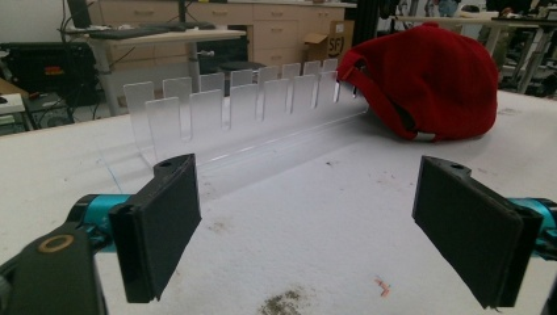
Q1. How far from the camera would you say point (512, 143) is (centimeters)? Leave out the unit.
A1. 33.1

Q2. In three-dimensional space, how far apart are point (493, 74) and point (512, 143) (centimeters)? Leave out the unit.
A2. 9.4

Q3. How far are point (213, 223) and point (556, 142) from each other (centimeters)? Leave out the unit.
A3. 41.3

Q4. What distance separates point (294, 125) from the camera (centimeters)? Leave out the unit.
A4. 33.1

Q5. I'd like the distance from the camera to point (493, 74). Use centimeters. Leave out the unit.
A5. 29.7

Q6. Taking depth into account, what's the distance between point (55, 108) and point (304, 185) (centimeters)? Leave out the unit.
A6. 155.0

